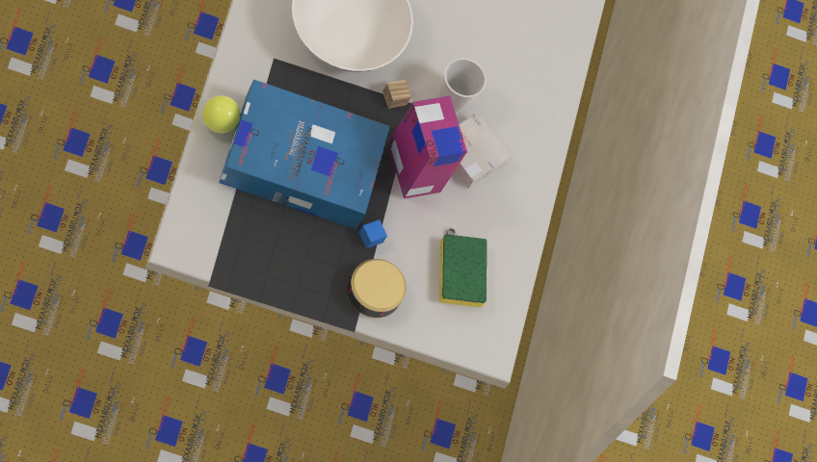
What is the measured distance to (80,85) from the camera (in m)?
4.888

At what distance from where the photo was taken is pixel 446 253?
404.5cm

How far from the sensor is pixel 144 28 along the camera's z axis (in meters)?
4.964

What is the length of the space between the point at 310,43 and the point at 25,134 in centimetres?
88.5

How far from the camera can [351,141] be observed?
13.237ft

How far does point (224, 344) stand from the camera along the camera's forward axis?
4765mm

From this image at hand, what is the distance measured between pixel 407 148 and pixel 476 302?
0.840 ft

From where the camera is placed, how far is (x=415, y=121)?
3980mm

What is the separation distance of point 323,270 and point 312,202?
10.4 cm

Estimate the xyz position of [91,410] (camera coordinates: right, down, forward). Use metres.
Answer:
(-0.554, 0.314, 4.656)

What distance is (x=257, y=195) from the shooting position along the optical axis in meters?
4.029

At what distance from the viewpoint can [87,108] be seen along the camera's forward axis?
4.874m

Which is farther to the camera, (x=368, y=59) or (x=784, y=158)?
(x=784, y=158)

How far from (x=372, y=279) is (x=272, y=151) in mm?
244

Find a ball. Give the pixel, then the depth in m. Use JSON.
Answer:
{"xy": [221, 114], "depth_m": 4.008}

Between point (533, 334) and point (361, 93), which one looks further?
point (533, 334)

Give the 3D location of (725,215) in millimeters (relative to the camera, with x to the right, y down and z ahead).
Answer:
(610, -31, 5122)

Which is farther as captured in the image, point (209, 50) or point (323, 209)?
point (209, 50)

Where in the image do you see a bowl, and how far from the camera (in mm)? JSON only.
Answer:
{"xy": [354, 31], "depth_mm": 4175}
